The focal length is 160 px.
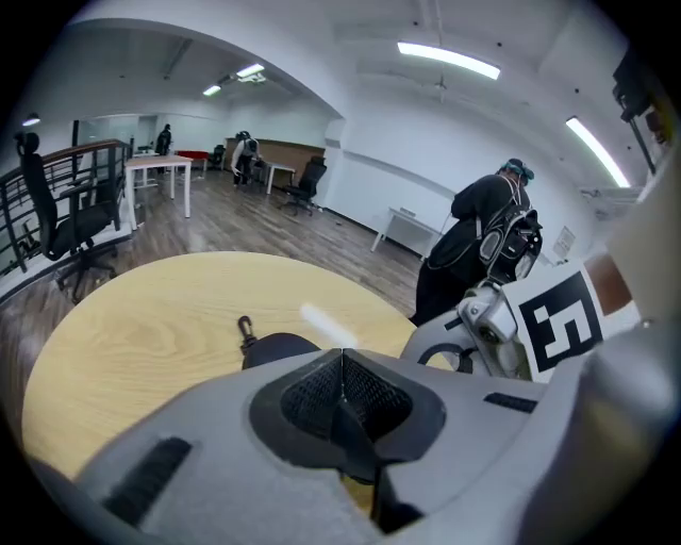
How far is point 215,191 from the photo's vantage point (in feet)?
8.712

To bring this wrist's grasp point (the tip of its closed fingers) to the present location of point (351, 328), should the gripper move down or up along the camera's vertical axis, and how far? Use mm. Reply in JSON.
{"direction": "down", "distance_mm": 36}

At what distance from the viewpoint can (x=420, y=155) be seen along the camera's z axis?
243.7cm

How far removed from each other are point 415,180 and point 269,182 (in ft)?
10.632

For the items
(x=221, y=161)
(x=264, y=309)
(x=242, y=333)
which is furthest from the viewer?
(x=221, y=161)

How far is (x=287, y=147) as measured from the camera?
350.9 centimetres

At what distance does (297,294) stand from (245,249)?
1.529 m

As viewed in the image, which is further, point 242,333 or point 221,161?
point 221,161

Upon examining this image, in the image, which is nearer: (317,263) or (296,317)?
(296,317)

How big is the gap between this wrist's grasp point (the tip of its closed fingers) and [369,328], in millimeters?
150

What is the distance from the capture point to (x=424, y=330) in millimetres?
136

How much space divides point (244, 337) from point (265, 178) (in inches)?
186.79

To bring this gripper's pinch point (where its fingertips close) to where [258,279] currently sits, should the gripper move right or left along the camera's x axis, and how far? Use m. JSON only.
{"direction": "left", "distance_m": 0.145}

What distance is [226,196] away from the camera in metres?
2.567

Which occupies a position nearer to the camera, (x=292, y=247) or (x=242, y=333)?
(x=242, y=333)

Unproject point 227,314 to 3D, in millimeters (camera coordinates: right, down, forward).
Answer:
(-147, 57, 178)

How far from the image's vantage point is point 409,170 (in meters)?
2.632

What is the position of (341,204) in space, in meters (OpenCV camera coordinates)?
(-0.006, -1.520, 3.556)

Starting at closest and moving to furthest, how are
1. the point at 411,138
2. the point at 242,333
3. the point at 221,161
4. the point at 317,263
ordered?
the point at 242,333
the point at 317,263
the point at 411,138
the point at 221,161

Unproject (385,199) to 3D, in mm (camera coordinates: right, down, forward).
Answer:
(911, -1461, 3083)

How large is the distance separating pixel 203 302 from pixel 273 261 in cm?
14.9

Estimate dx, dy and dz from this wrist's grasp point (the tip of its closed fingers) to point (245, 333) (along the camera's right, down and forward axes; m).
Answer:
(-0.123, 0.022, 0.058)

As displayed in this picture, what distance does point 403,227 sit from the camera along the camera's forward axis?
3018 millimetres

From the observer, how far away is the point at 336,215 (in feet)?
12.160

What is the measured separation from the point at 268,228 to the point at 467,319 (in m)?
2.286

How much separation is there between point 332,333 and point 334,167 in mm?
3764

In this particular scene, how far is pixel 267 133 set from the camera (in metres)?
3.544
